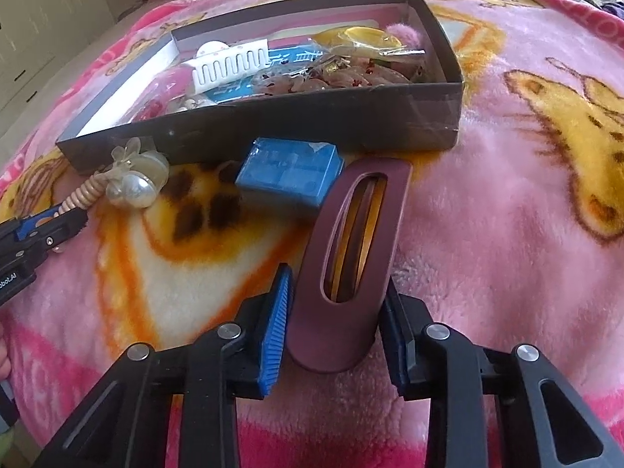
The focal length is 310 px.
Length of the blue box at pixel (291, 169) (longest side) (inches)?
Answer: Estimated 1.8 in.
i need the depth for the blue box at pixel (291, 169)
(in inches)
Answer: The depth is 5.2 in.
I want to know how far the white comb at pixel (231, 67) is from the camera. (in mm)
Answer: Approximately 210 mm.
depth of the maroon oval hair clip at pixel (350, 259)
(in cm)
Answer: The maroon oval hair clip at pixel (350, 259) sits about 11.2 cm away.
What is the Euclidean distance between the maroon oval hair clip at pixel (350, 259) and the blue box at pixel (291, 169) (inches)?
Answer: Just about 1.8 in.
